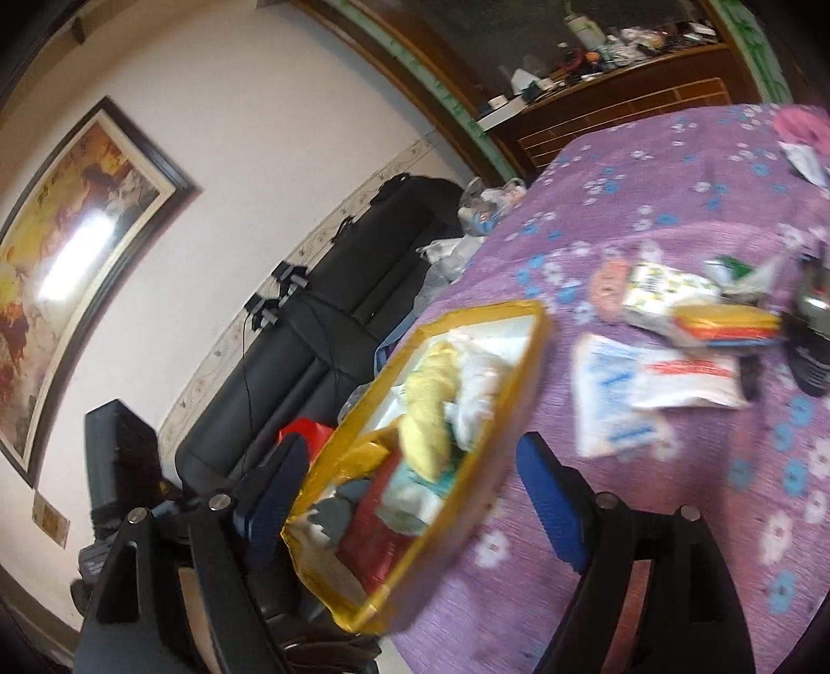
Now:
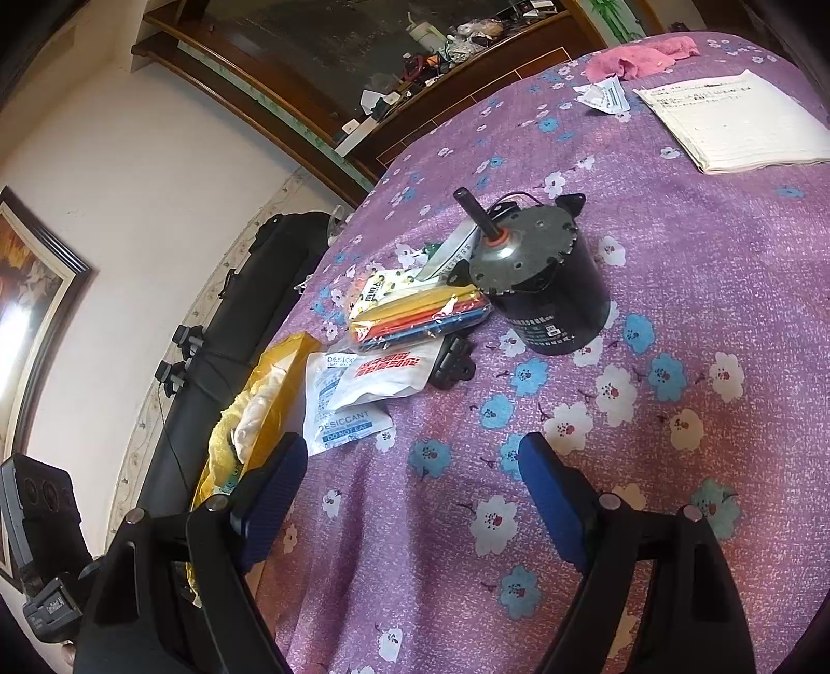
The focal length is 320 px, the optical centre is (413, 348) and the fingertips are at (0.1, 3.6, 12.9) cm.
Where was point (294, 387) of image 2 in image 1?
[530, 364]
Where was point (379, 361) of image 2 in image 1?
[685, 364]
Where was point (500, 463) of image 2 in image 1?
[784, 482]
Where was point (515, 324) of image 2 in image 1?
[809, 363]
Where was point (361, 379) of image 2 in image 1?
[673, 379]
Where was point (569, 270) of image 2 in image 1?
out of view
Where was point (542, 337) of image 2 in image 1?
[819, 379]
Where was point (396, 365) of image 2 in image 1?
[710, 373]
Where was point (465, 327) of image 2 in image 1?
[759, 351]
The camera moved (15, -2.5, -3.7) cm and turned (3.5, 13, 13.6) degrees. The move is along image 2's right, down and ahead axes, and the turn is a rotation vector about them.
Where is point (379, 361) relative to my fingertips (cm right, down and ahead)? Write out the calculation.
Same point in image 1: (685, 364)
Lens distortion: too large to triangulate
Depth: about 20.8 cm
Right of the camera = (x - centre x) * depth / focal length = (379 - 413) * 20.8 / 320 = -2.2 cm
Down from the camera = (y - centre y) * depth / focal length = (361 - 348) * 20.8 / 320 = 0.8 cm
Offset = (right, down, depth) - fingertips = (-2.2, 0.8, 20.8) - (0.1, 3.6, 12.9) = (-2.3, -2.8, 7.9) cm
Would the fingertips close on that exact spot? no
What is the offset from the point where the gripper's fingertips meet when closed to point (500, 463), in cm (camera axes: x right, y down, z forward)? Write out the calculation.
Same point in image 1: (784, 482)
Lens distortion: too large to triangulate
Depth: about 14.2 cm
Right of the camera: about 4.2 cm
Down from the camera: about 5.5 cm
Offset = (right, down, depth) - fingertips = (4.2, 5.5, 14.2) - (0.1, 3.6, 12.9) = (4.1, 1.9, 1.3) cm
Would the fingertips close on that exact spot? no
